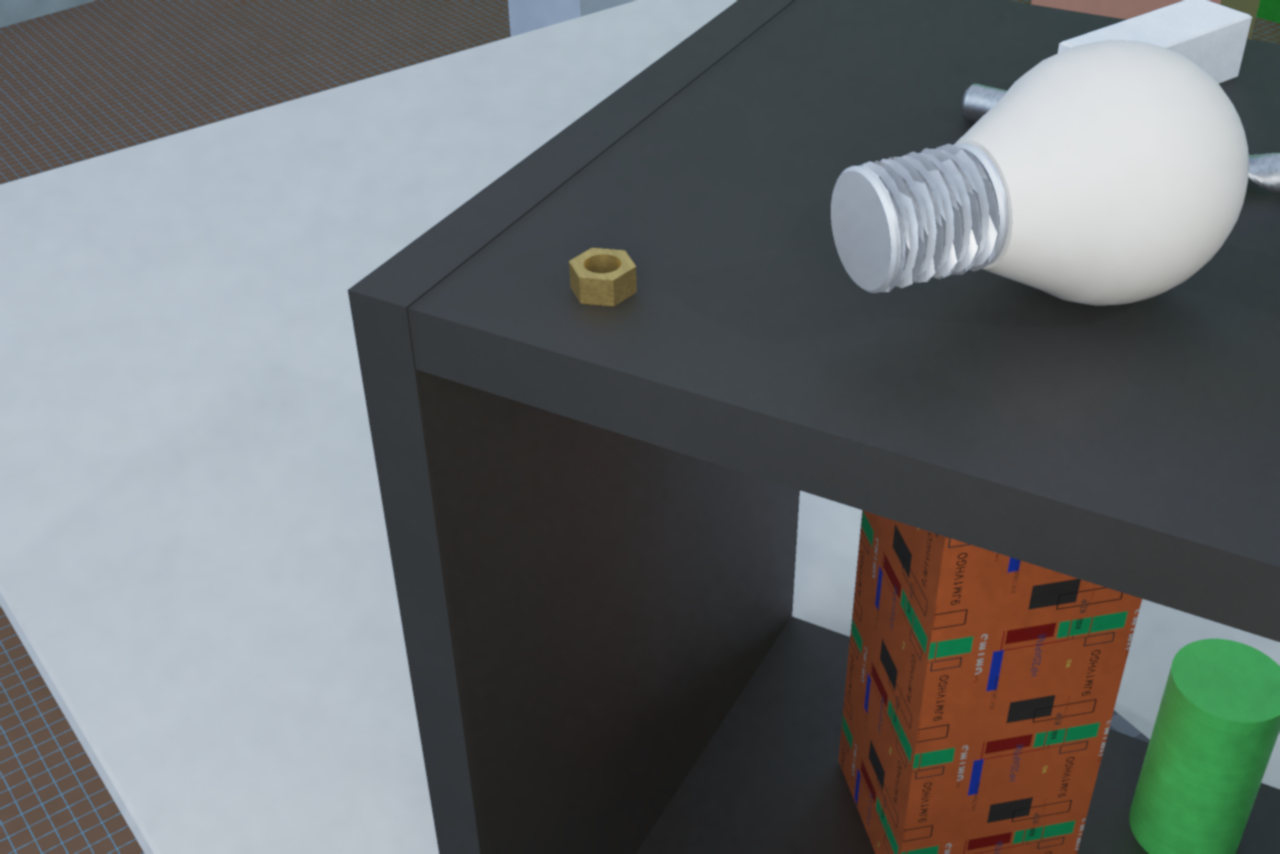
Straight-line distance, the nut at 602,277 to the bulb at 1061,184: 10 centimeters.
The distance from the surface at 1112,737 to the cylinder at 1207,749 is 9 centimeters.
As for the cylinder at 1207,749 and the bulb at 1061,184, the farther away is the cylinder.
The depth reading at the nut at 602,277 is 31 centimeters.
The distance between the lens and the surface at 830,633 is 64 centimeters.
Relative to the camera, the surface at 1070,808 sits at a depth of 52 centimeters.
